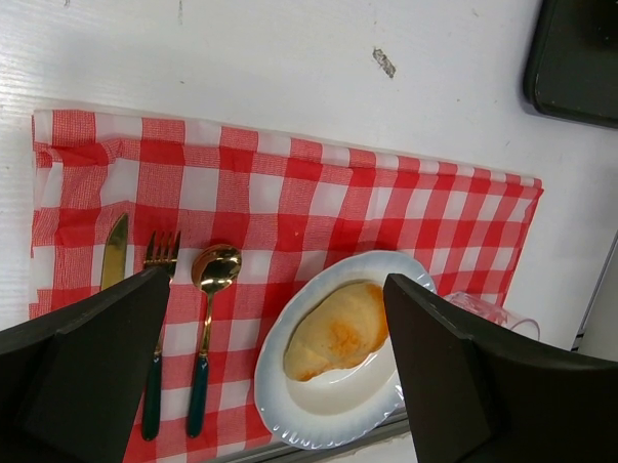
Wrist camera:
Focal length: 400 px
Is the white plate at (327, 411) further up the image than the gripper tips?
No.
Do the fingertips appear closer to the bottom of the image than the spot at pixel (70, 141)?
Yes.
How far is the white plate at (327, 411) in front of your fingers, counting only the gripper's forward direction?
It's 3.5 cm.
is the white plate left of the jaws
No
